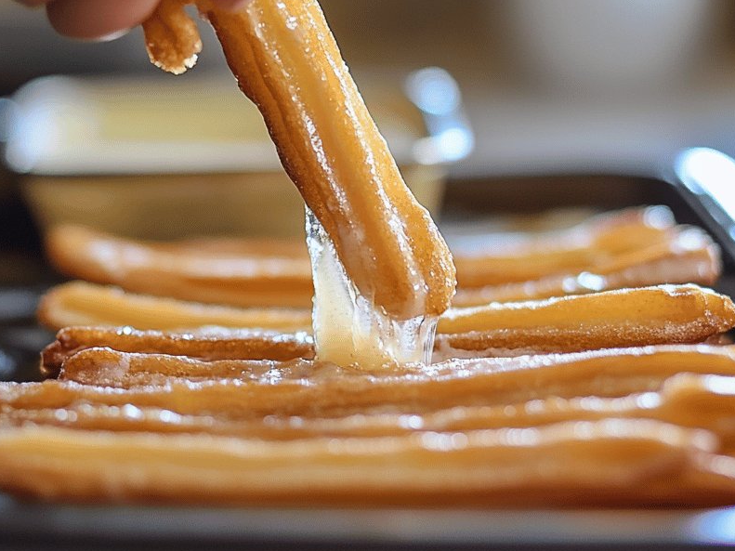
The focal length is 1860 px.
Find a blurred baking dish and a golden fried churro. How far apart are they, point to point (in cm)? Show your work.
Blurred baking dish: at (203, 151), depth: about 52.5 cm
Golden fried churro: at (672, 402), depth: about 31.6 cm
Offset in the image plane: about 10.7 cm
Depth offset = 52.5 - 31.6 = 20.9 cm
Straight-line distance = sqrt(offset in the image plane^2 + depth offset^2) = sqrt(10.7^2 + 20.9^2) = 23.5 cm
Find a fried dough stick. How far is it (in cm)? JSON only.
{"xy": [379, 385], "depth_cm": 33.8}
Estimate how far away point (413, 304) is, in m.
0.36
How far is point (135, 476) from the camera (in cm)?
30.7
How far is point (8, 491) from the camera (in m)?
0.31
